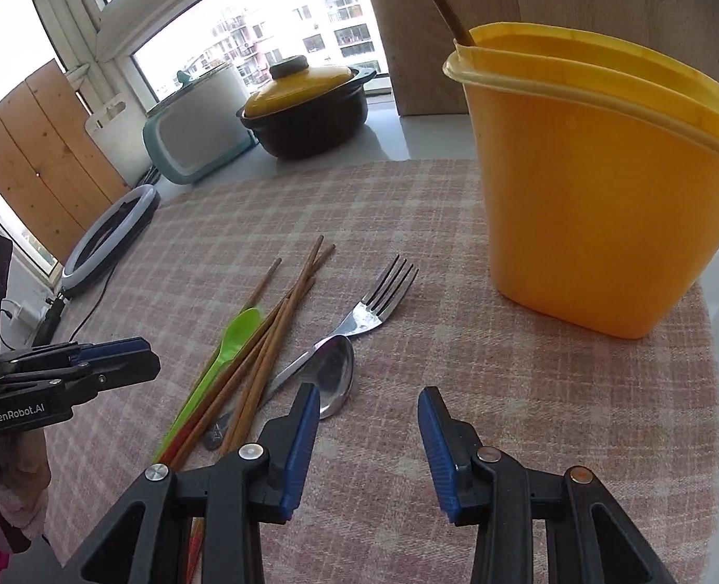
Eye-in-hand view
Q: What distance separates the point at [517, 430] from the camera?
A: 0.135 m
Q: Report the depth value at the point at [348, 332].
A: 0.199 m
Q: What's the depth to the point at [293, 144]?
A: 0.352 m
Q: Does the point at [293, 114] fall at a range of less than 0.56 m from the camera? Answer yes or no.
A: yes
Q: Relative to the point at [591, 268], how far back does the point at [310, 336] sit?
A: 0.091 m
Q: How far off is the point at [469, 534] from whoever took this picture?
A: 0.111 m
